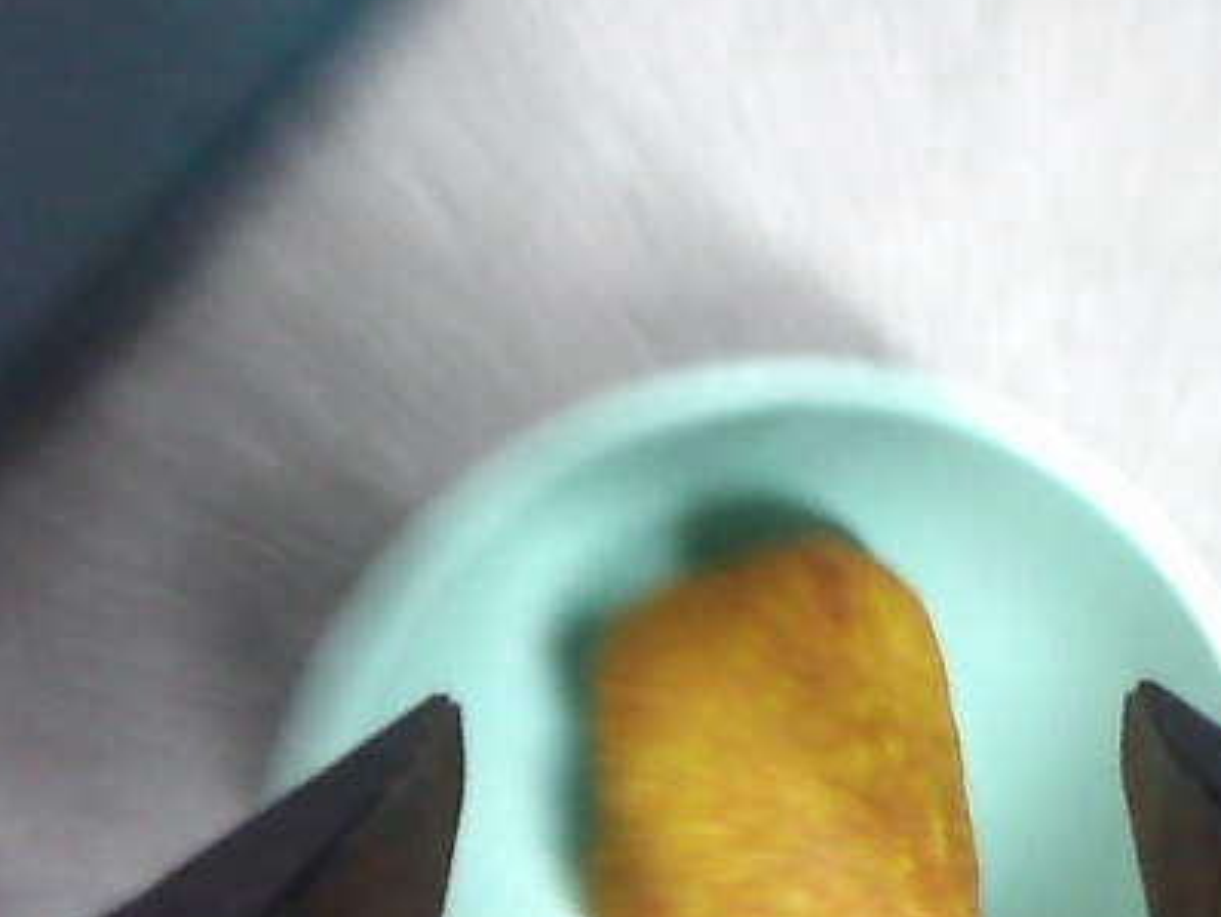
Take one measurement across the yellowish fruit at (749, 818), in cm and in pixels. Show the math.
Physical size ≈ 5.0 cm
Opposite edges: (586, 843), (965, 787)
Apparent size = √((965 - 586)² + (843 - 787)²) = 383 px
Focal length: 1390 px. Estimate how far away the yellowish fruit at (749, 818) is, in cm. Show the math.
Depth = focal length · physical size / apparent size = 1390 · 5.0 / 383 = 18.1 cm
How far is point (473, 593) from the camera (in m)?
0.21
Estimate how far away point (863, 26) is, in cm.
23.1
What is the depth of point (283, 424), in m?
0.21
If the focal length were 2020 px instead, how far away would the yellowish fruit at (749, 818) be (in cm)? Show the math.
Depth = focal length · physical size / apparent size = 2020 · 5.0 / 383 = 26.4 cm
